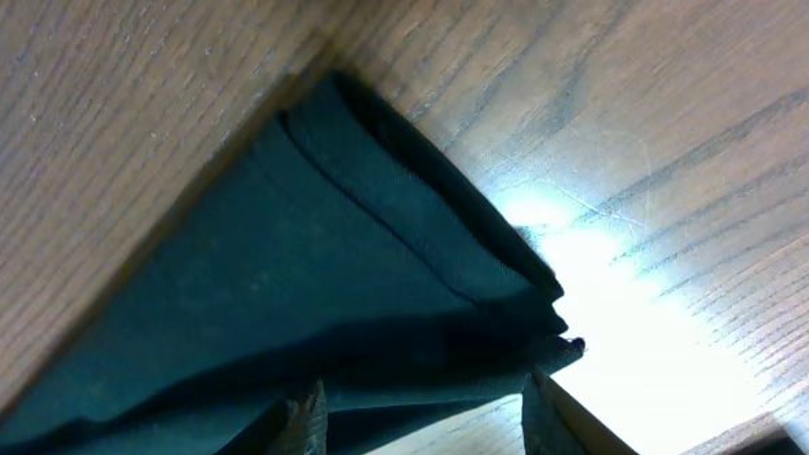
The black garment at pixel [344, 273] sits 3 inches from the gripper's fingertips.
